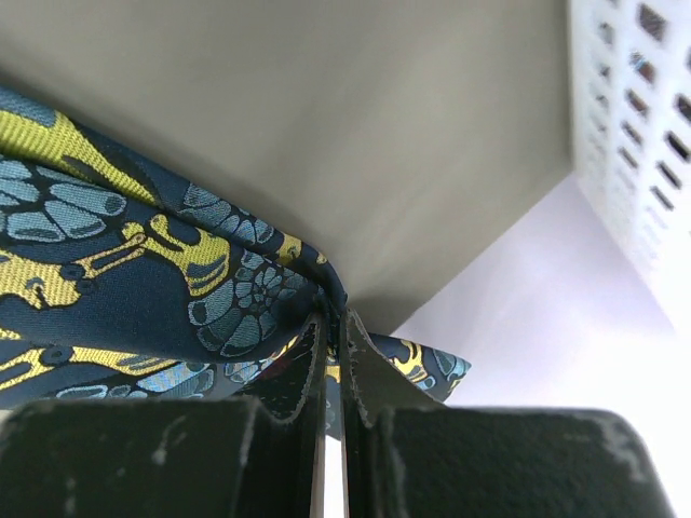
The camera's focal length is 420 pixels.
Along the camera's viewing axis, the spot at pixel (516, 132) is 0.141 m out.
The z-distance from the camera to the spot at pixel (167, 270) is 0.109 m.
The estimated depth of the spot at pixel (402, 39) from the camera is 0.097 m.
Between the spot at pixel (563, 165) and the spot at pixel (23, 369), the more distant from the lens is the spot at pixel (563, 165).
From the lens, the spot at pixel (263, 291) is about 0.130 m away.
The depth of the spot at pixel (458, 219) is 0.162 m.
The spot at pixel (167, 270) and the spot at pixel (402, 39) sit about 0.081 m from each other.
